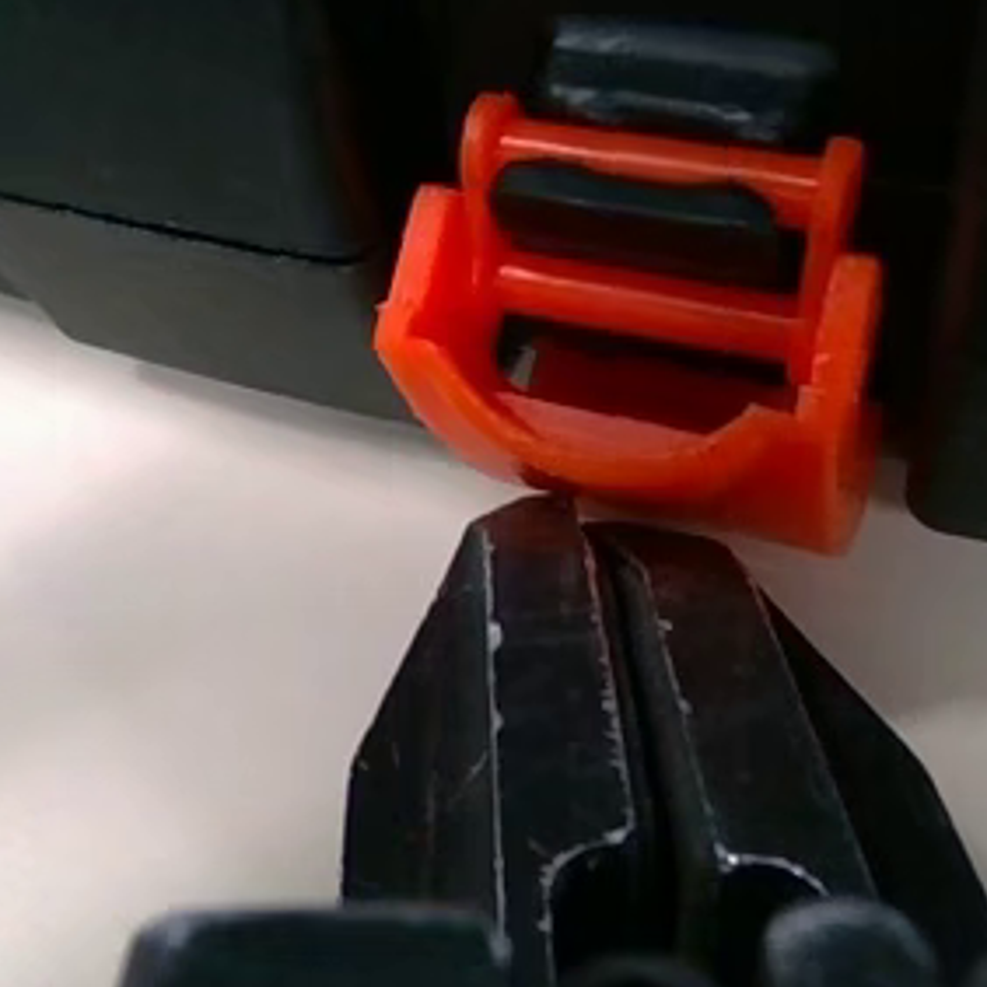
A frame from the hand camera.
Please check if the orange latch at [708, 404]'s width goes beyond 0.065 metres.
Nope
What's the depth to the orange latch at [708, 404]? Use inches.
Roughly 3.4 inches
